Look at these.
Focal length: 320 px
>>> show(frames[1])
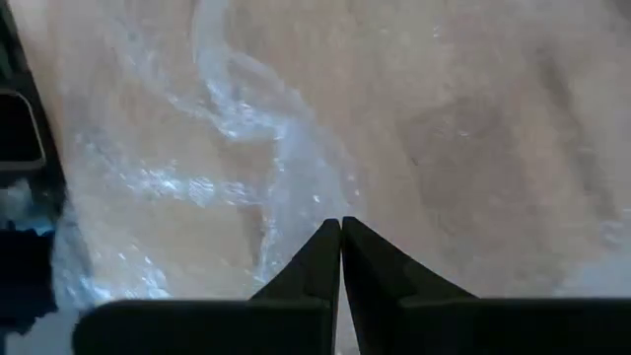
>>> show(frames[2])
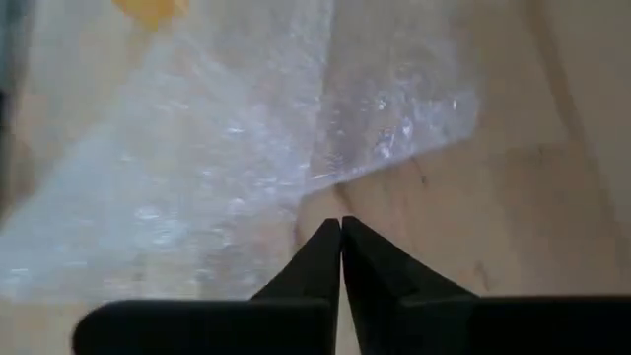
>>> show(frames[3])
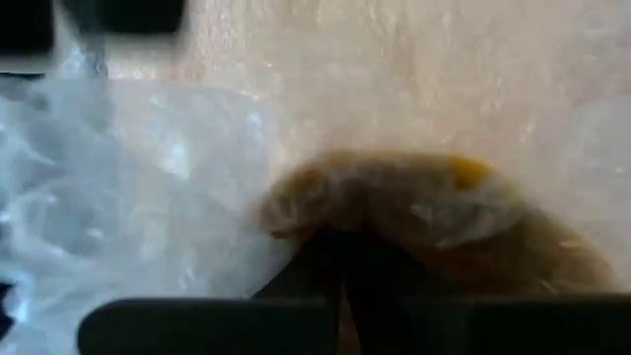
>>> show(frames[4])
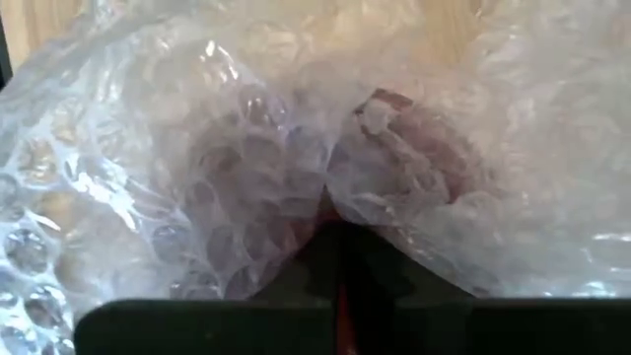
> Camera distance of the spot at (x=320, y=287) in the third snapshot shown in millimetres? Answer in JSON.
{"result_mm": 60}
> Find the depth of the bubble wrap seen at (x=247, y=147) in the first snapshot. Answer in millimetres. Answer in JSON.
{"result_mm": 151}
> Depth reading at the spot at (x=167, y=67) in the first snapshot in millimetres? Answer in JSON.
{"result_mm": 160}
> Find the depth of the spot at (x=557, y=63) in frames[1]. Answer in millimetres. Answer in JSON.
{"result_mm": 123}
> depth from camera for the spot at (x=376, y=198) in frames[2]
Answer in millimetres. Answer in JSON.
{"result_mm": 179}
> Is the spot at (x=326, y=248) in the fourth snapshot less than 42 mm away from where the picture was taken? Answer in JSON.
{"result": false}
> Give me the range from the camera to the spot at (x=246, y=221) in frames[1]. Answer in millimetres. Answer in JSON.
{"result_mm": 152}
